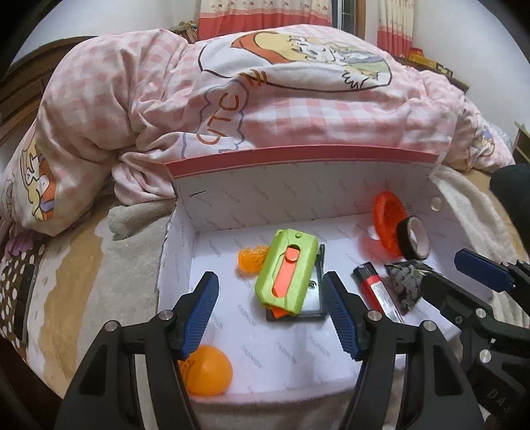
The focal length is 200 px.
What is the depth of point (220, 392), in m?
0.095
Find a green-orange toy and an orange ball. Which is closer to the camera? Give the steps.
Green-orange toy: pixel (291, 256), depth ≈ 15.9 cm
Orange ball: pixel (207, 372), depth ≈ 9.4 cm
Comparison: 9.4 < 15.9
Closer: orange ball
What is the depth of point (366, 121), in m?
0.189
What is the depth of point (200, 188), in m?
0.166
